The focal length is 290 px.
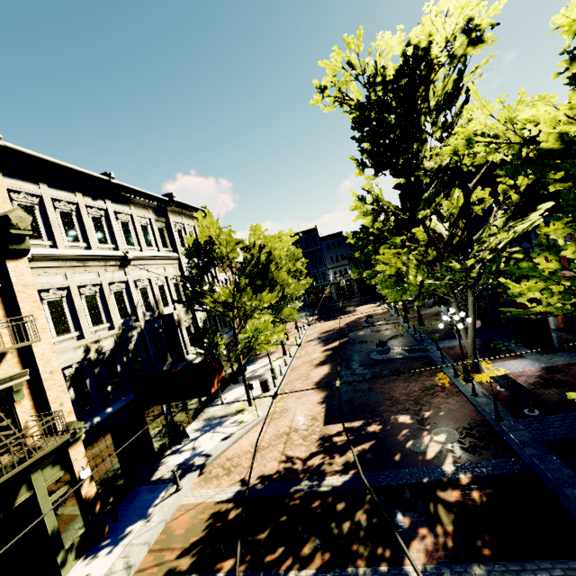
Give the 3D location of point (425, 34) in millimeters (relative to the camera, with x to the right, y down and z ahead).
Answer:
(4859, -8969, 10195)

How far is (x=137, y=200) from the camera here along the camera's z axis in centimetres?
1705

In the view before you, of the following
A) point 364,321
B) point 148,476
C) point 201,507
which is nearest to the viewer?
point 201,507

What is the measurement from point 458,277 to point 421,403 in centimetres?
602

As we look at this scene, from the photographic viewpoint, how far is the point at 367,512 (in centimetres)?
850

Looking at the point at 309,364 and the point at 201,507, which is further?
the point at 309,364

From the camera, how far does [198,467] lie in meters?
12.6

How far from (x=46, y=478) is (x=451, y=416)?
14.6 m

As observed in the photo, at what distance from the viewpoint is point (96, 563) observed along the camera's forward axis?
899 centimetres

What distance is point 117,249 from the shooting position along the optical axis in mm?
14828

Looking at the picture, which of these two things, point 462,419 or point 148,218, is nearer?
point 462,419

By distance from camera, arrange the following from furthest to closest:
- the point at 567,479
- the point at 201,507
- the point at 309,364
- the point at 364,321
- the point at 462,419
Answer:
the point at 364,321 → the point at 309,364 → the point at 462,419 → the point at 201,507 → the point at 567,479

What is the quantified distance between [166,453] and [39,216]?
40.0 feet

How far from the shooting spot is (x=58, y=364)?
9938 mm

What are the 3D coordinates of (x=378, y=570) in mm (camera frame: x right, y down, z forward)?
(2167, 6758, 6898)

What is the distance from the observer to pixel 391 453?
35.1ft

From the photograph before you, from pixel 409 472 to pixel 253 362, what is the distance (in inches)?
743

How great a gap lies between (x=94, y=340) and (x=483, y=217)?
2780 cm

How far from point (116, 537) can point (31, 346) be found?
7115mm

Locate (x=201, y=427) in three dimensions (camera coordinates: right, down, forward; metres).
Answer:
(-4.97, 7.96, 16.48)

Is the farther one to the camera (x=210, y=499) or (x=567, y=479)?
(x=210, y=499)

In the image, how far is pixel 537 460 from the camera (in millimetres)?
8617

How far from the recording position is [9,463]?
7.68 m
